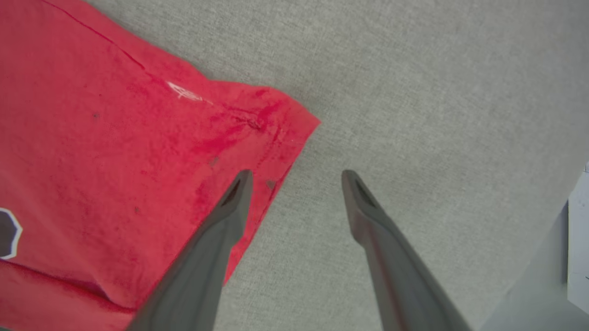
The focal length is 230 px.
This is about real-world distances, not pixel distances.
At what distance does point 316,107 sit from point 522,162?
7.16 inches

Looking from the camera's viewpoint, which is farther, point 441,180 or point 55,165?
point 441,180

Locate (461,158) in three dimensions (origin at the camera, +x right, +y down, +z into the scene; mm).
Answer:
(127, -2, 168)

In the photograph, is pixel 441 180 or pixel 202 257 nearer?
pixel 202 257

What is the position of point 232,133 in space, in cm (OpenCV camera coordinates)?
(-3.7, -1.8, 13.7)

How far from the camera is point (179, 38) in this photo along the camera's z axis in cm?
12.5

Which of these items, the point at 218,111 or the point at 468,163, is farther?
the point at 468,163

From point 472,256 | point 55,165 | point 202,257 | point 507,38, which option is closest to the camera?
point 202,257

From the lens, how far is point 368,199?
87 millimetres

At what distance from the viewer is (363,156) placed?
15.6cm

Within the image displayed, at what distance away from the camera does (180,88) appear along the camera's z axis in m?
0.13

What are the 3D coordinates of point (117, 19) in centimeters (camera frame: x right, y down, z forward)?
(-9.6, -7.8, 11.9)

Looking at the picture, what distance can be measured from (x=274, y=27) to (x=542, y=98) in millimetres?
216

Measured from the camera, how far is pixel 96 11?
0.376 feet

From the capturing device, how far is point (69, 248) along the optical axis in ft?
0.45

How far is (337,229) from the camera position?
167mm

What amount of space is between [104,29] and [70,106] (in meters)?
0.05

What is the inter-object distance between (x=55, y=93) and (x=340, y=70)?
165 millimetres

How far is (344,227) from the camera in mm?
168

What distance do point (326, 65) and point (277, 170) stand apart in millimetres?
73

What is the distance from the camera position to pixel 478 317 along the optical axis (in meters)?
0.22

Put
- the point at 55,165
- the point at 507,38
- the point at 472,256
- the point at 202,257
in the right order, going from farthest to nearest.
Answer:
the point at 472,256
the point at 507,38
the point at 55,165
the point at 202,257

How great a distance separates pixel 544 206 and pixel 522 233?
0.107 feet
